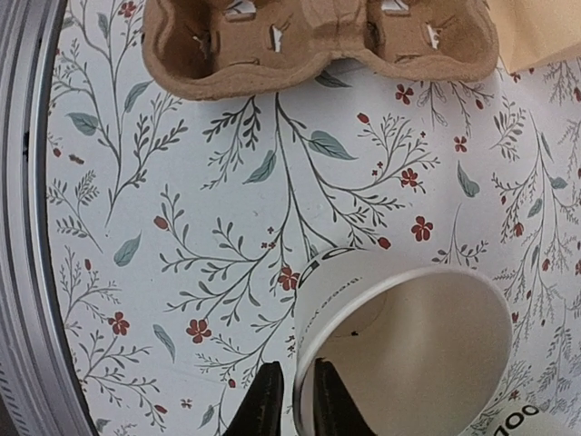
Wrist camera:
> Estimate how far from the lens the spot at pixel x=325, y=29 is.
14.8 cm
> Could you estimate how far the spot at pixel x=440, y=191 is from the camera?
19.8 cm
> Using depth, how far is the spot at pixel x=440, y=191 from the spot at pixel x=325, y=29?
13.0 cm
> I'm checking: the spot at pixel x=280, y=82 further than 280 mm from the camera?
no
